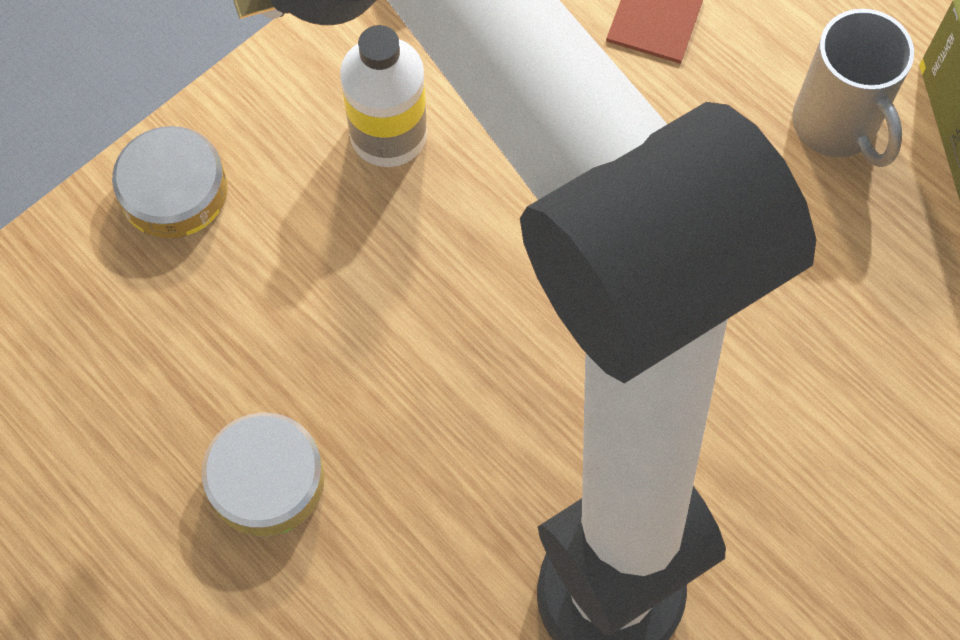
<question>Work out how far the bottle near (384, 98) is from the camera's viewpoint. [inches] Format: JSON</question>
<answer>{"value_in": 43.0}</answer>
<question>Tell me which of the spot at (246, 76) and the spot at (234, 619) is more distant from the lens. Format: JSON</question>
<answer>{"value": "spot at (246, 76)"}</answer>
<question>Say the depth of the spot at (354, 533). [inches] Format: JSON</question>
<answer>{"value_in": 42.0}</answer>
